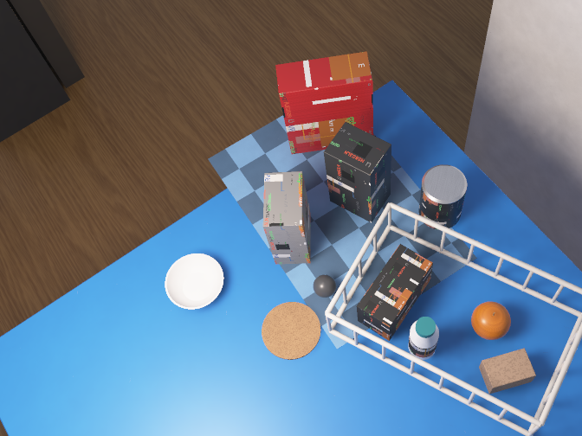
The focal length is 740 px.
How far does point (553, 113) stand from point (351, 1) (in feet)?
3.401

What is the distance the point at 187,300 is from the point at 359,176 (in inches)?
14.64

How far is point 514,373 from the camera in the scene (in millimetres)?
1129

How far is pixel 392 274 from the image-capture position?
118.5 cm

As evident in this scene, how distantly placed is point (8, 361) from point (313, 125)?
2.203 ft

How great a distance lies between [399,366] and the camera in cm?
118.7

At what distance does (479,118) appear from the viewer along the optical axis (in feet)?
5.955

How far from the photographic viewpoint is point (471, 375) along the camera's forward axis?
117.8 centimetres

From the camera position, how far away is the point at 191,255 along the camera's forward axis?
129.2 cm

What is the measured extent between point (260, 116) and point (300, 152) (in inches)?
33.36

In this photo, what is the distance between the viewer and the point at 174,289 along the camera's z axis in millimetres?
1285

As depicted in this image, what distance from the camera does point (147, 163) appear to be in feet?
7.159

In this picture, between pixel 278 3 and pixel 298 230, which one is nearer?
pixel 298 230

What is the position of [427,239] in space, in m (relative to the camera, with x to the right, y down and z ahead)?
(0.239, 0.037, 1.289)

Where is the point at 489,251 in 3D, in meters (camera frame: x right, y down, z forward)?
(0.316, 0.053, 1.167)

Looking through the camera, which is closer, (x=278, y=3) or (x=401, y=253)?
(x=401, y=253)

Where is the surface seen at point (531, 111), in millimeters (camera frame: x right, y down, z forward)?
(522, -232, 1592)

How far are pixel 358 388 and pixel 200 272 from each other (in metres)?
0.344

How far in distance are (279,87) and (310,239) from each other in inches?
10.78

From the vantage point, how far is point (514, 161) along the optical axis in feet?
5.857
